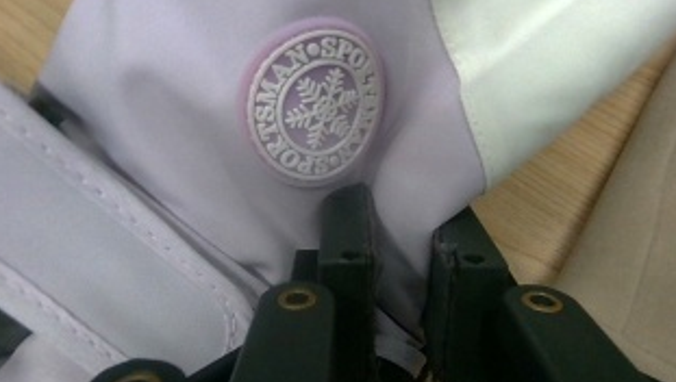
### Point [635, 259] — depth, in centimetres?
12.9 cm

### Please report the distance between the lens and point [403, 296]. Report lengths in centimetres.
9.0 cm

### What is the depth value of point [138, 200], in centimetres?
8.6 cm

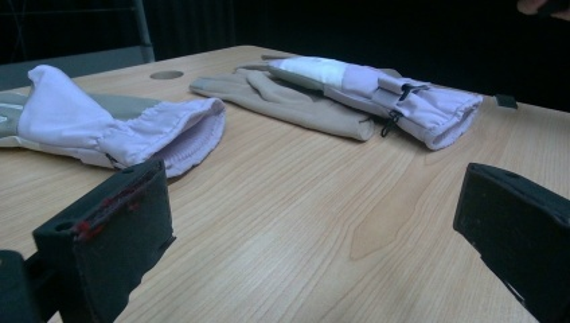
### Point [327, 18] — depth, in centimetres?
61.7 cm

### Please report the distance between the lens and point [97, 129]. Report lengths in centimetres.
22.1 cm

### What is the depth value of point [238, 105], in centimetres?
34.7 cm

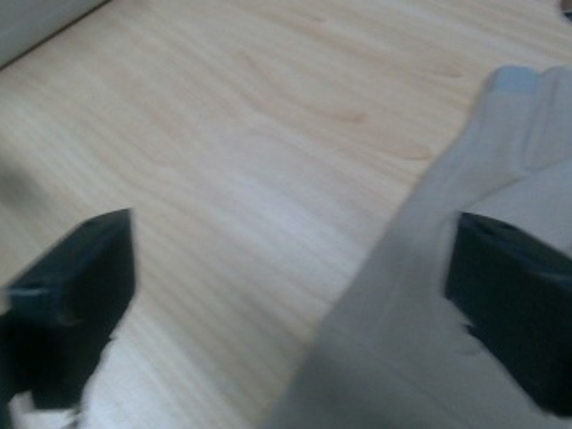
### Point [453, 256] — depth, in centimetres?
9.5 cm

### Please report the distance between the lens and point [438, 299]. Report lengths in centimetres.
17.3 cm

### What is the depth value of point [333, 108], in centimetres?
23.0 cm

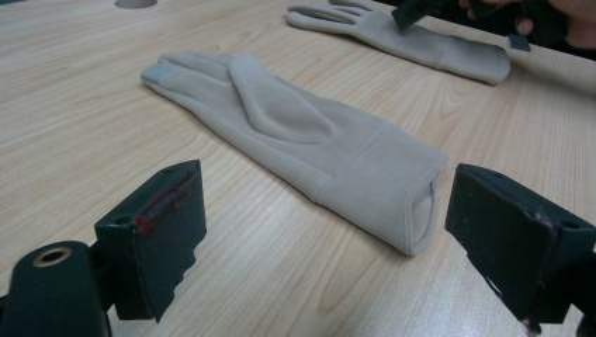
### Point [134, 82] — depth, in centimetres?
25.0 cm

### Please report the distance between the lens and point [530, 159]. Report lengths in centimetres.
21.5 cm

### What is the depth value of point [370, 294], in centimetres?
13.8 cm

